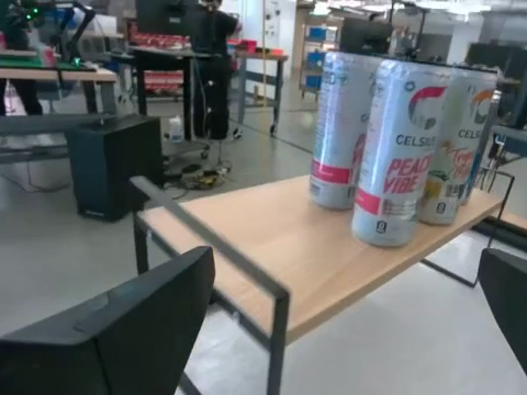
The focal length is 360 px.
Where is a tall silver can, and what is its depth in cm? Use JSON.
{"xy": [348, 69], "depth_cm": 32.1}
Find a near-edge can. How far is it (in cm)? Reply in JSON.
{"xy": [472, 87], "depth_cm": 32.3}
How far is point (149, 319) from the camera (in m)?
0.07
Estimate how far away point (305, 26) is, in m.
4.42
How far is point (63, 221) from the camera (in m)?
2.03
